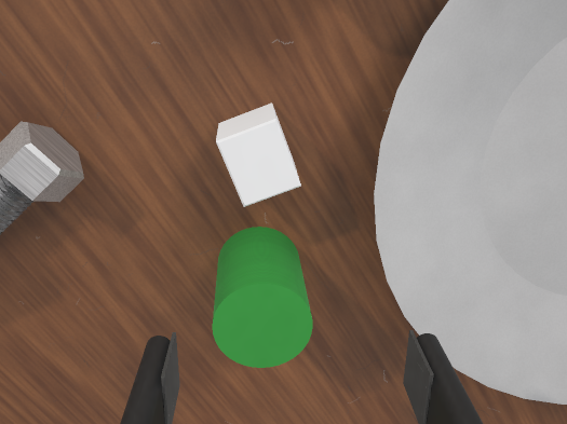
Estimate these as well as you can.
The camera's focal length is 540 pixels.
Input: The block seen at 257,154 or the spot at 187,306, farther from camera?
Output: The spot at 187,306 is deeper.
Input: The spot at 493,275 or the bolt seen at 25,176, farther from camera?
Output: The spot at 493,275 is deeper.
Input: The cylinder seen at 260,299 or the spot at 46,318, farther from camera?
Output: The spot at 46,318 is deeper.
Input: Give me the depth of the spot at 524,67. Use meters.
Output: I'd estimate 0.201 meters.
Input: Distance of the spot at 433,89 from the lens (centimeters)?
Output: It's roughly 19.0 centimeters from the lens.
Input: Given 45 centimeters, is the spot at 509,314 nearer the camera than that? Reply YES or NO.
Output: YES.
